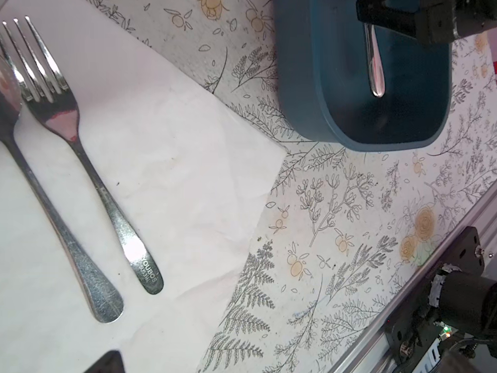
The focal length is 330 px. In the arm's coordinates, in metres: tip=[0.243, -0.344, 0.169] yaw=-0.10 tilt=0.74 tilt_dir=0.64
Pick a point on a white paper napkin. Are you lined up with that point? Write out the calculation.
White paper napkin: at (156, 153)
Spot straight below the gripper: (147, 261)
Error right in the picture ≈ 0.005 m
Error up in the picture ≈ 0.068 m
Picture right, in the arm's axes = (cos(yaw), sin(yaw)) = (cos(-0.10), sin(-0.10)) = (0.995, -0.100)
Picture up, in the arm's axes = (-sin(yaw), cos(yaw)) = (0.100, 0.995)
Move = error right × picture right + error up × picture up = 0.005 × (0.995, -0.100) + 0.068 × (0.100, 0.995) = (0.012, 0.067) m
Target = tip + move = (0.243, -0.344) + (0.012, 0.067) = (0.255, -0.277) m
Distance to move = √(0.012² + 0.067²) = 0.068 m
Lined up (within 0.02 m)? 0.068 ≥ 0.02, so no
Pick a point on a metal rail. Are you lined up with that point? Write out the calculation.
Metal rail: at (363, 361)
Spot straight below the gripper: (147, 261)
Error right in the picture ≈ 0.216 m
Error up in the picture ≈ -0.126 m
Picture right, in the arm's axes = (cos(yaw), sin(yaw)) = (cos(-0.10), sin(-0.10)) = (0.995, -0.100)
Picture up, in the arm's axes = (-sin(yaw), cos(yaw)) = (0.100, 0.995)
Move = error right × picture right + error up × picture up = 0.216 × (0.995, -0.100) + (-0.126) × (0.100, 0.995) = (0.202, -0.147) m
Target = tip + move = (0.243, -0.344) + (0.202, -0.147) = (0.445, -0.491) m
Distance to move = √(0.202² + (-0.147)²) = 0.250 m
Lined up (within 0.02 m)? 0.250 ≥ 0.02, so no
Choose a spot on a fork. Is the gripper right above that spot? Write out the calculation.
Fork: at (62, 111)
Spot straight below the gripper: (147, 261)
Error right in the picture ≈ -0.048 m
Error up in the picture ≈ 0.088 m
Picture right, in the arm's axes = (cos(yaw), sin(yaw)) = (cos(-0.10), sin(-0.10)) = (0.995, -0.100)
Picture up, in the arm's axes = (-sin(yaw), cos(yaw)) = (0.100, 0.995)
Move = error right × picture right + error up × picture up = -0.048 × (0.995, -0.100) + 0.088 × (0.100, 0.995) = (-0.039, 0.092) m
Target = tip + move = (0.243, -0.344) + (-0.039, 0.092) = (0.204, -0.252) m
Distance to move = √((-0.039)² + 0.092²) = 0.100 m
Lined up (within 0.02 m)? 0.100 ≥ 0.02, so no
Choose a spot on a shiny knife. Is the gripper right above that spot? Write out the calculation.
Shiny knife: at (371, 49)
Spot straight below the gripper: (147, 261)
Error right in the picture ≈ 0.182 m
Error up in the picture ≈ 0.160 m
Picture right, in the arm's axes = (cos(yaw), sin(yaw)) = (cos(-0.10), sin(-0.10)) = (0.995, -0.100)
Picture up, in the arm's axes = (-sin(yaw), cos(yaw)) = (0.100, 0.995)
Move = error right × picture right + error up × picture up = 0.182 × (0.995, -0.100) + 0.160 × (0.100, 0.995) = (0.197, 0.141) m
Target = tip + move = (0.243, -0.344) + (0.197, 0.141) = (0.440, -0.203) m
Distance to move = √(0.197² + 0.141²) = 0.242 m
Lined up (within 0.02 m)? 0.242 ≥ 0.02, so no
